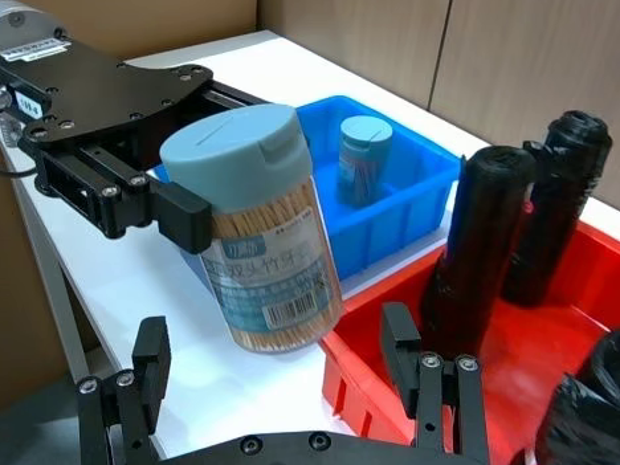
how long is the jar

8.7 cm.

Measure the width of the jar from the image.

4.2 cm.

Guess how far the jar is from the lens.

16.6 cm.

